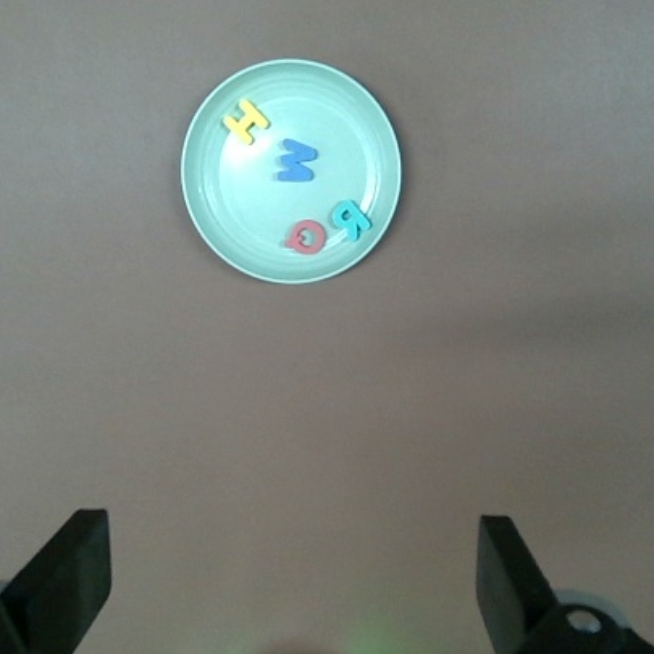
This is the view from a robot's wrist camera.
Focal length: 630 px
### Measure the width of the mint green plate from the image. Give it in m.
0.197 metres

